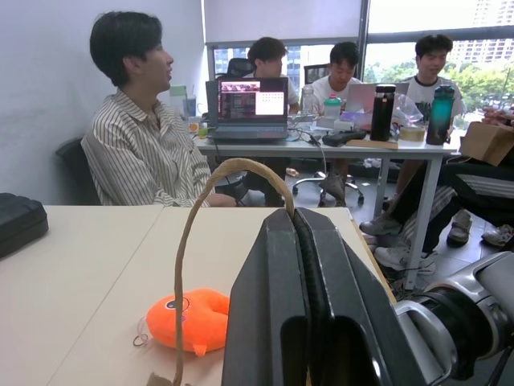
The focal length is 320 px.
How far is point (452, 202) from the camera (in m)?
1.272
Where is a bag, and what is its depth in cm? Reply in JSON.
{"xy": [486, 142], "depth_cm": 111.5}
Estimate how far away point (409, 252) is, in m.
1.471
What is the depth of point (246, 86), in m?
1.275
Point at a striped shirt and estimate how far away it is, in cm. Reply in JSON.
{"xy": [143, 164], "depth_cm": 88.4}
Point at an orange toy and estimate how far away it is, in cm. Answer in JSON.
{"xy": [206, 307], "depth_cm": 36.5}
